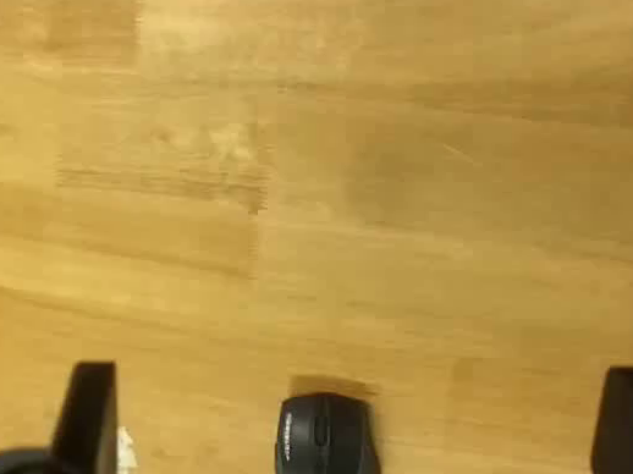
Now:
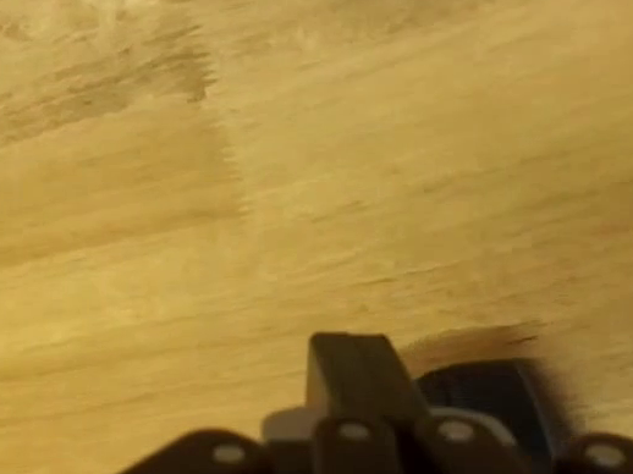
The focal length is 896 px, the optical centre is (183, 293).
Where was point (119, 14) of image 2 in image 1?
[228, 154]
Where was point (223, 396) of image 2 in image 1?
[197, 365]
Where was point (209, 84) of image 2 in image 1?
[262, 209]
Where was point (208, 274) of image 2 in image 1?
[219, 300]
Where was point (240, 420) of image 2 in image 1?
[204, 381]
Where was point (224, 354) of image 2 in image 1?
[210, 344]
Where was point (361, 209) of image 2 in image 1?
[315, 300]
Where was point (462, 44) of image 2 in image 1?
[398, 244]
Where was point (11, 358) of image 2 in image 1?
[83, 302]
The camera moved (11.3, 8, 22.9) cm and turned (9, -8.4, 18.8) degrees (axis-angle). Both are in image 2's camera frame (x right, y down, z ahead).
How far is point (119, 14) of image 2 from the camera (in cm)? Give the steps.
Match in image 1: (228, 154)
Lens distortion: small
Corrected for the turn = (228, 154) rotated by (-9, 8.4, -18.8) degrees = (333, 264)
Disparity in y = 264 − 14 = 250 px
Pixels from centre = 264 − 293 = -29 px
Depth = (focal length × move down − pixels from centre × move ahead) / disparity = (896 × 8 − (-29) × 22.9) / 250 = (7168 − (-664.1)) / 250 = 7832.1 / 250 = 31.3 cm
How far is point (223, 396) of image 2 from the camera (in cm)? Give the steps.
Match in image 1: (197, 365)
Lens distortion: small
Corrected for the turn = (197, 365) rotated by (-9, 8.4, -18.8) degrees = (377, 479)
Disparity in x = 377 − 223 = 154 px
Pixels from centre = 377 − 183 = 194 px
Depth = (focal length × move right − pixels from centre × move ahead) / disparity = (896 × 11.3 − 194 × 22.9) / 154 = (10124.8 − 4442.6) / 154 = 5682.2 / 154 = 36.9 cm
